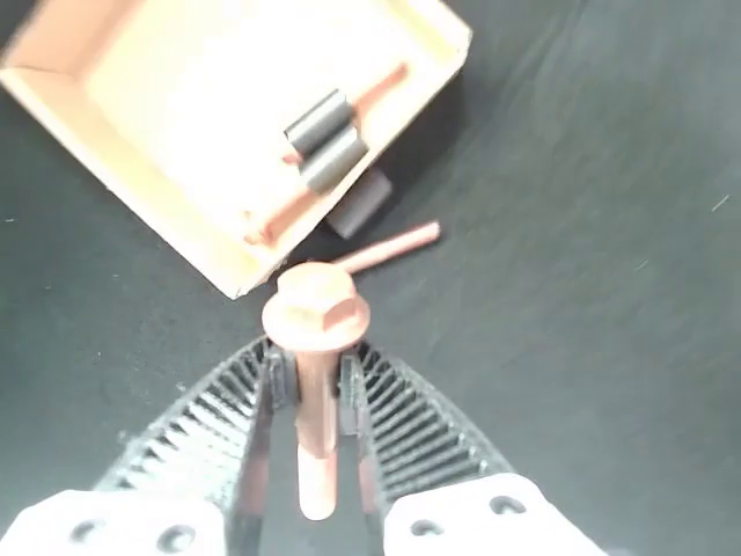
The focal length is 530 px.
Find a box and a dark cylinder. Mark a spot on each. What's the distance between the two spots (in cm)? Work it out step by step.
Box: at (174, 97), depth ~ 27.0 cm
Dark cylinder: at (332, 112), depth ~ 25.3 cm
Gap in the image plane ~ 8.3 cm
Depth gap = 27.0 - 25.3 = 1.7 cm
Straight-line distance = sqrt(gap in the image plane**2 + depth gap**2) = sqrt(8.3**2 + 1.7**2) = 8.5 cm
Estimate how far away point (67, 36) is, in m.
0.259
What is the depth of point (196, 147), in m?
0.270
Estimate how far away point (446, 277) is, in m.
0.271
